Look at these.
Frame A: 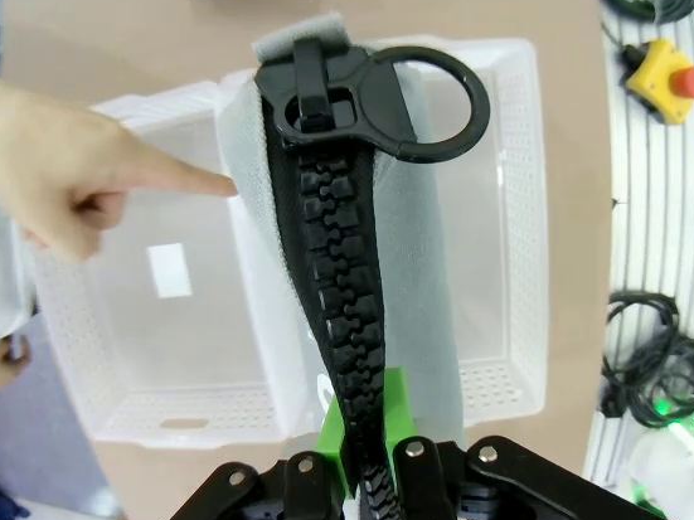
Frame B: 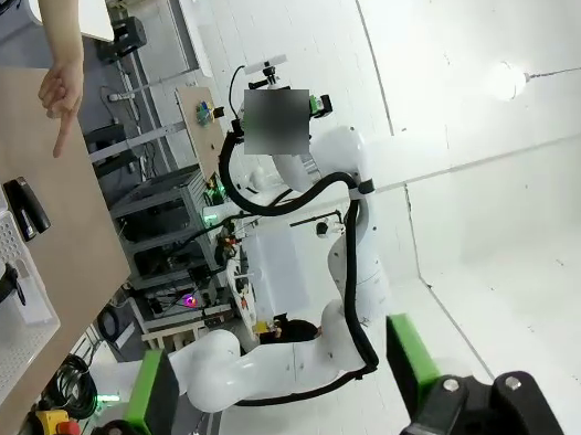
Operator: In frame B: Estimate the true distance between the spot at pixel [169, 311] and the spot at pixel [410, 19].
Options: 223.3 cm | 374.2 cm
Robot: 374.2 cm
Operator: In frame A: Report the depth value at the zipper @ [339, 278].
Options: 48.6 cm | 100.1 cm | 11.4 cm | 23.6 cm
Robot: 11.4 cm
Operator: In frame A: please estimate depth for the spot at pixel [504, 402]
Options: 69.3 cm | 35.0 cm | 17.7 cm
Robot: 35.0 cm
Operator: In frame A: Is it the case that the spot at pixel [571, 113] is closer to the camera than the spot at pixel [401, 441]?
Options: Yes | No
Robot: No
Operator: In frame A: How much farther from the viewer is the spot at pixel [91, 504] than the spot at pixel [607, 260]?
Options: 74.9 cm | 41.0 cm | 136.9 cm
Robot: 136.9 cm
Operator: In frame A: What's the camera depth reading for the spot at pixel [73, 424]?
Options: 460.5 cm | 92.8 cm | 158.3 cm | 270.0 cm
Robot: 158.3 cm
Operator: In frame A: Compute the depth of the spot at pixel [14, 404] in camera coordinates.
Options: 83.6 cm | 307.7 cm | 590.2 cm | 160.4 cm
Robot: 160.4 cm
